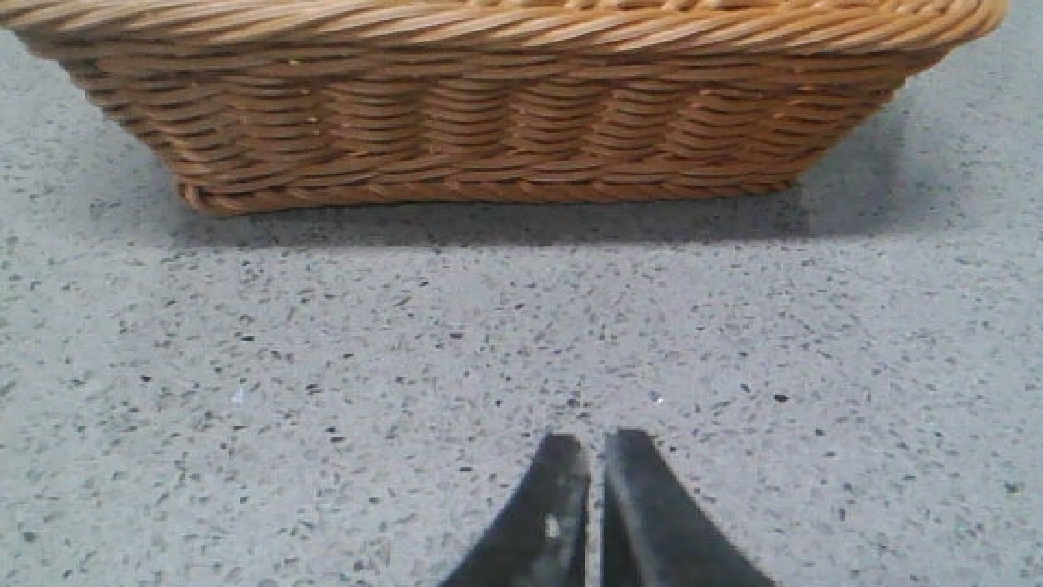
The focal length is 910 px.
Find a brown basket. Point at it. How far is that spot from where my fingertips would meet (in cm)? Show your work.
Where the fingertips would meet: pixel (588, 541), depth ~ 11.6 cm
Brown basket: pixel (765, 10), depth ~ 19.8 cm
Forward = object depth - fingertip depth = 19.8 - 11.6 = 8.2 cm
Right of the fingertips ~ 3.8 cm
Down from the fingertips ~ -9.2 cm
Distance = sqrt(forward**2 + right**2 + down**2) = sqrt(8.2**2 + 3.8**2 + (-9.2)**2) = 12.9 cm
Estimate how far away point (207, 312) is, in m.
0.207
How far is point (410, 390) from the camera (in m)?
0.190
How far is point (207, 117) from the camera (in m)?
0.209
